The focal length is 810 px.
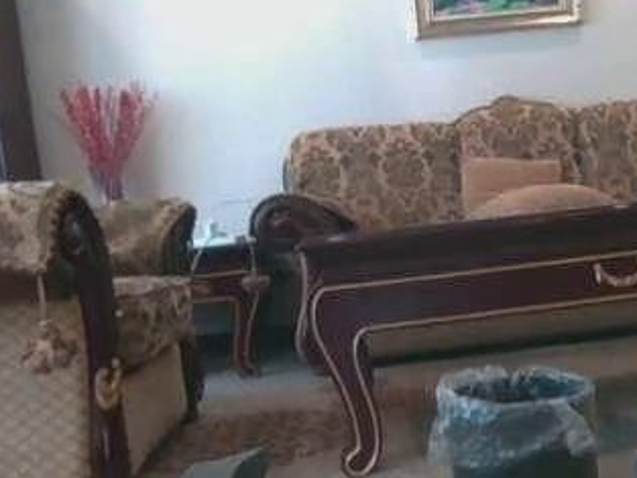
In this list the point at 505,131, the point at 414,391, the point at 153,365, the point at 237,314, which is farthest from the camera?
the point at 505,131

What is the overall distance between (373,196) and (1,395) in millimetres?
2191

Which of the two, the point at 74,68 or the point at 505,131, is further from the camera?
the point at 74,68

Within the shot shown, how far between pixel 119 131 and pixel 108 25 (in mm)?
516

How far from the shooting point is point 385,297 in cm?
168.7

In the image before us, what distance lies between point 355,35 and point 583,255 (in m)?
2.436

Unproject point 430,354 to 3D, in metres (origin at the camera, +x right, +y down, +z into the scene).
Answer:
(0.415, 0.431, 2.927)

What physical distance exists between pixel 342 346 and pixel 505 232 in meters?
0.419

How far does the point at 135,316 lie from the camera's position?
1787 mm

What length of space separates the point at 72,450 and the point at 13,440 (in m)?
0.108

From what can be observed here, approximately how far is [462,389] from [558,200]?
5.572 ft

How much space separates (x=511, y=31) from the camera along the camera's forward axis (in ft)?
12.574

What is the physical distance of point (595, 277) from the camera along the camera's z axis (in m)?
1.675

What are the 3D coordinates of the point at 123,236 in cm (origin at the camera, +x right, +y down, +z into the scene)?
(-53.9, -0.2, 231.7)

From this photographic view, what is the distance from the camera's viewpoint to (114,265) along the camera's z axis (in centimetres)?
225.0

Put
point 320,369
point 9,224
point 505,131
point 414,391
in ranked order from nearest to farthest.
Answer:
point 9,224, point 414,391, point 320,369, point 505,131

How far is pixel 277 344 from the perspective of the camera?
3666mm

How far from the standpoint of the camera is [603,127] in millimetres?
3510

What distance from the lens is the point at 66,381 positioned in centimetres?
154.5

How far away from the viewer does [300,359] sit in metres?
3.122

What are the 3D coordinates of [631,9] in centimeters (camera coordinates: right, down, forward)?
(152.0, -111.8, 380.3)

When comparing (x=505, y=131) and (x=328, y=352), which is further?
(x=505, y=131)
